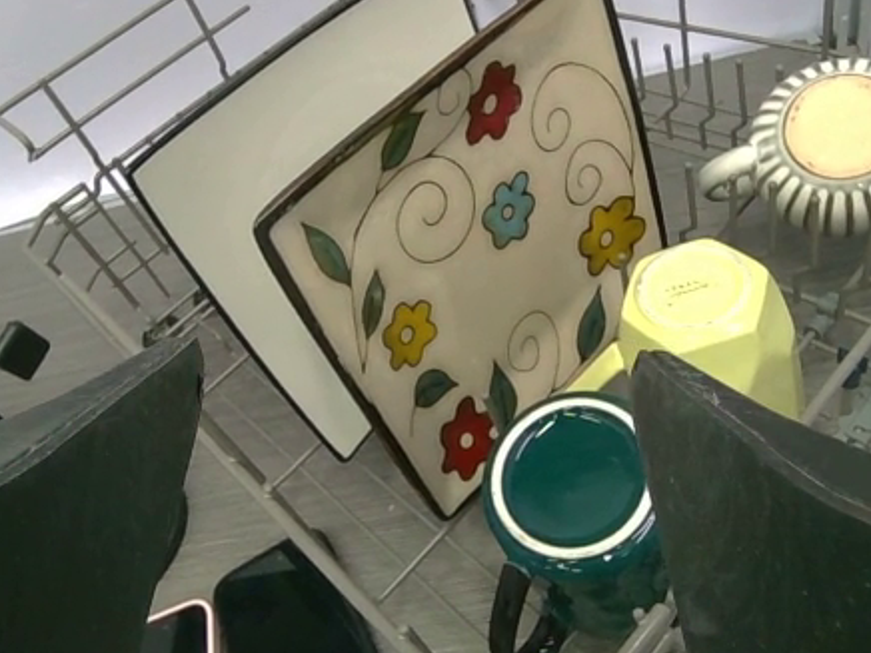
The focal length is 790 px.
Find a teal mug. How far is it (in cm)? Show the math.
Pixel: (564, 494)
Edges: (568, 394), (579, 629)
Span in the image = √((579 - 568)² + (629 - 394)²) = 235 px
Actual span ≈ 9.9 cm
Distance from the camera = focal length × actual span / span in the image = 790 × 9.9 / 235 = 33.3 cm
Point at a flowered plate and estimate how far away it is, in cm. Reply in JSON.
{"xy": [452, 254], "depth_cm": 36.7}
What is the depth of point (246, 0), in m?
0.73
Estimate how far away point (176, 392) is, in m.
0.14
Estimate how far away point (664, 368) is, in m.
0.13
